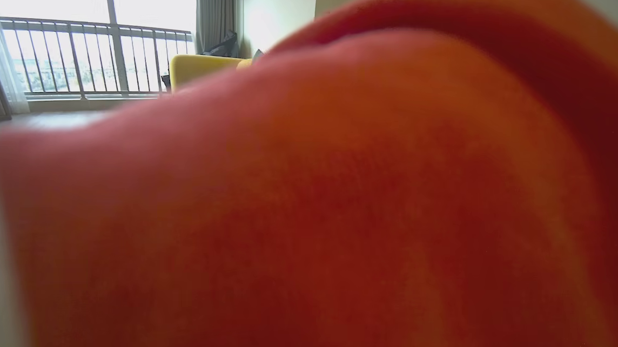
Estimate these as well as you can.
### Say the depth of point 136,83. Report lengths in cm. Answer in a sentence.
Point 136,83 is at a depth of 298.1 centimetres.

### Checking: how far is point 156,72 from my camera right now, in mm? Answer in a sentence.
The distance between the lens and point 156,72 is 3046 millimetres.

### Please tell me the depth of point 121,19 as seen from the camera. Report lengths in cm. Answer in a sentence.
The estimated depth of point 121,19 from the camera is 274.4 centimetres.

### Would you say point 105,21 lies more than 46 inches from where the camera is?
Yes.

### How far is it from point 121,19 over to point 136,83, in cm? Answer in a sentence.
Point 136,83 lies at a distance from point 121,19 of about 69.0 centimetres.

